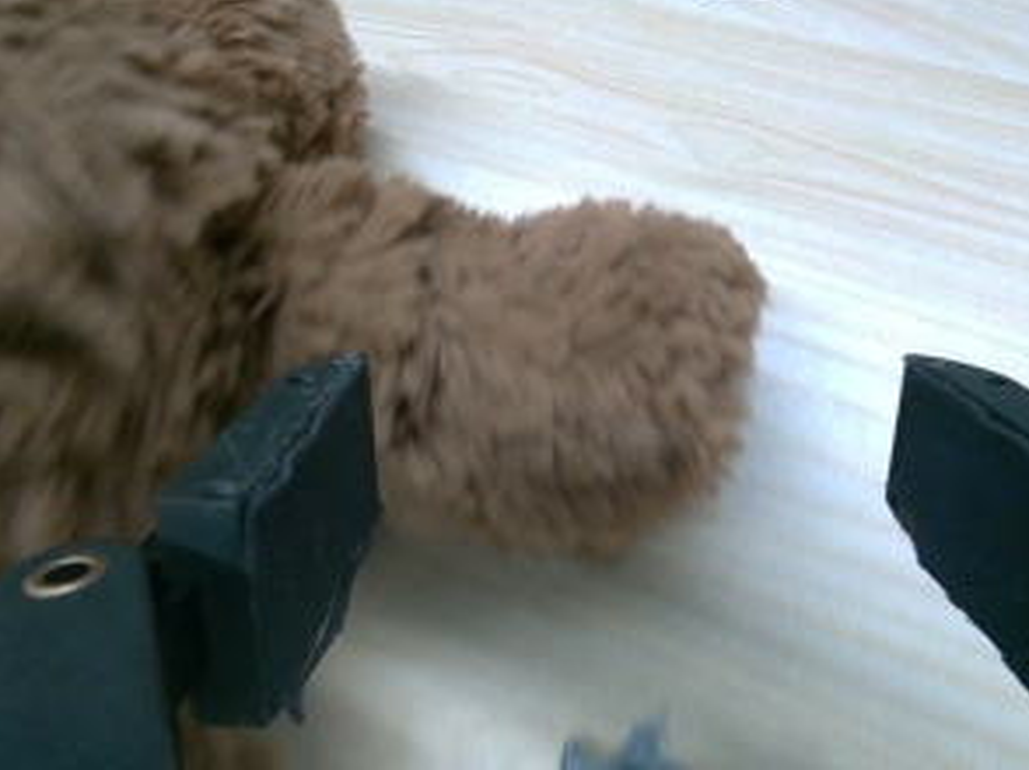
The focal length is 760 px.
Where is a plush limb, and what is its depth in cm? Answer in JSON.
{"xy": [554, 327], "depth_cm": 15.9}
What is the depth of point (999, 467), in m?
0.078
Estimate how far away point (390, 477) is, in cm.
15.5
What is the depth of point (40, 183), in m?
0.134
